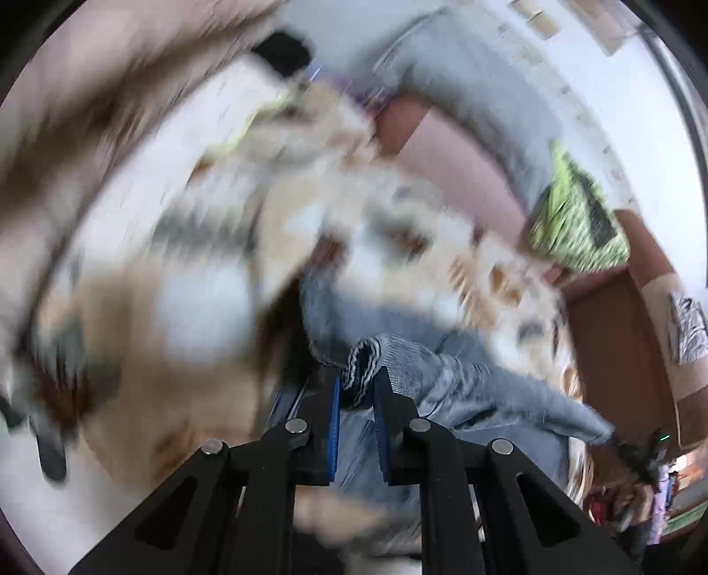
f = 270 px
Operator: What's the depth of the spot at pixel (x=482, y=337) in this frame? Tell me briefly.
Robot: 402 millimeters from the camera.
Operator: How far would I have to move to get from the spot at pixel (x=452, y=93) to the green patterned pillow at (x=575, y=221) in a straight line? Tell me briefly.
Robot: Somewhere around 493 millimeters.
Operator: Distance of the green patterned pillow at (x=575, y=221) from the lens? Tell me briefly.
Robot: The depth is 568 millimeters.
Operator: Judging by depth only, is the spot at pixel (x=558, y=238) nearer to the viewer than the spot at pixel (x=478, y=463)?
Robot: no
